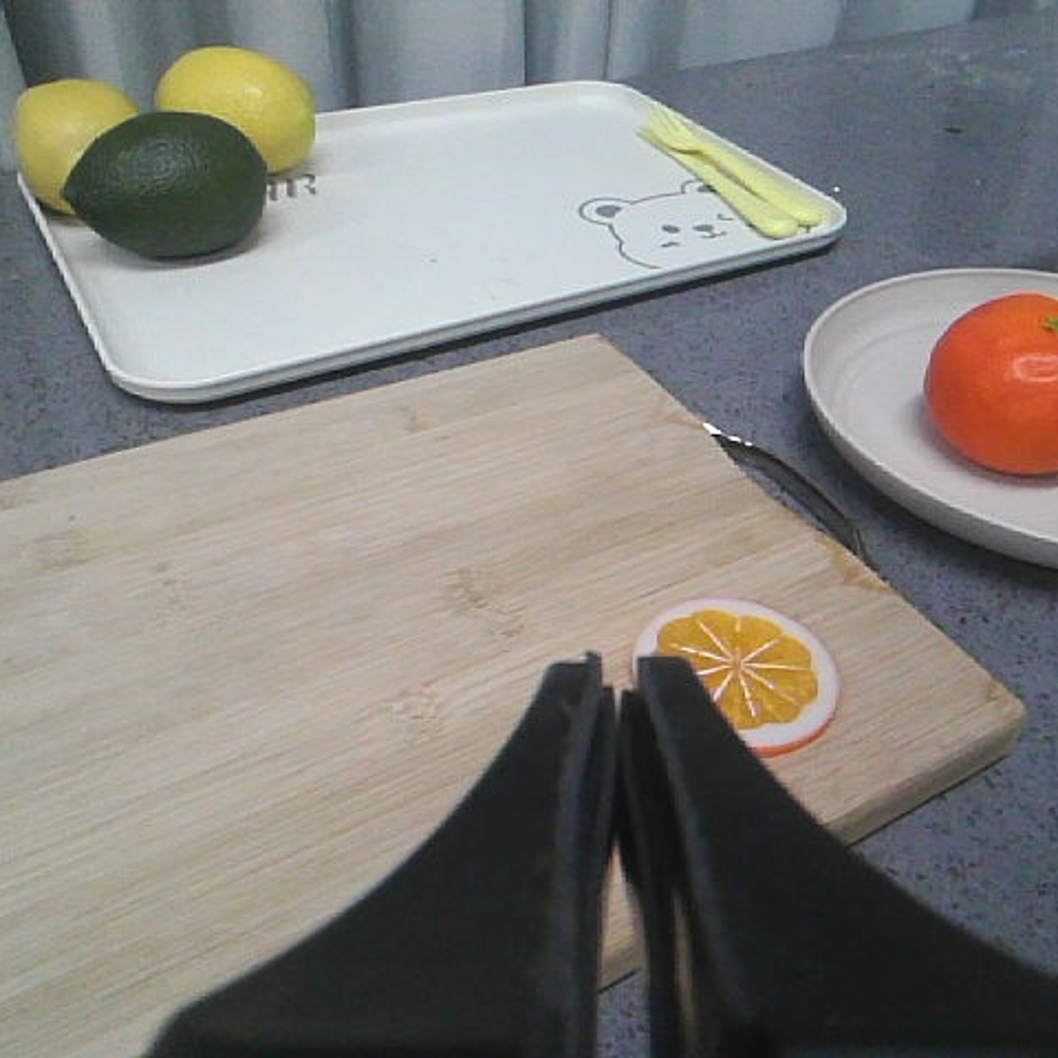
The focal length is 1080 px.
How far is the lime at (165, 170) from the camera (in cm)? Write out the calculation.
Physical span ~ 6.3 cm
Edge pixels: (165, 113), (165, 256)
Span in the image = 256 - 113 = 143 px
Distance = focal length * physical span / span in the image = 1080 * 6.3 / 143 = 47.6 cm
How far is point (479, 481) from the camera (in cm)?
37.7
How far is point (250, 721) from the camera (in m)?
0.289
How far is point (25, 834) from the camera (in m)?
0.258
